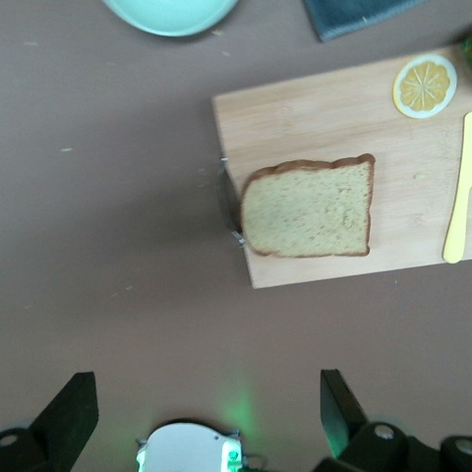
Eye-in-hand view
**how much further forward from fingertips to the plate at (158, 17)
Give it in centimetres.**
I'd say 20.4 centimetres.

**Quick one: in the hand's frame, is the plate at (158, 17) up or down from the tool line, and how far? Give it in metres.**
Shift 0.235 metres up.

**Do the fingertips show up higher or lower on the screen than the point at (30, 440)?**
In the picture, the fingertips appear higher than the point at (30, 440).

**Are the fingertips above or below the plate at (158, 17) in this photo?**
In the photo, the fingertips are below the plate at (158, 17).

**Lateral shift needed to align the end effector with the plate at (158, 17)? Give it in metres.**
Maybe 0.055 metres left.

